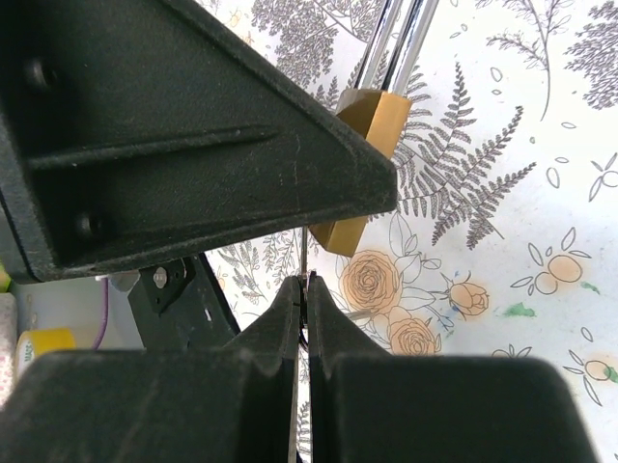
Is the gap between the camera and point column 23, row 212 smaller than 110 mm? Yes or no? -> Yes.
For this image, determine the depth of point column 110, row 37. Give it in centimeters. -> Its depth is about 7.4 cm.
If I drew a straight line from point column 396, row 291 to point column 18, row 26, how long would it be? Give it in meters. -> Just about 0.192 m.
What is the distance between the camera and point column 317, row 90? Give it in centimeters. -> I'd say 26.0 cm.
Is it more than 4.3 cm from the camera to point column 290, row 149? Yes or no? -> Yes.
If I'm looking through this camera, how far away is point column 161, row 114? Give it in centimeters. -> The depth is 8.1 cm.
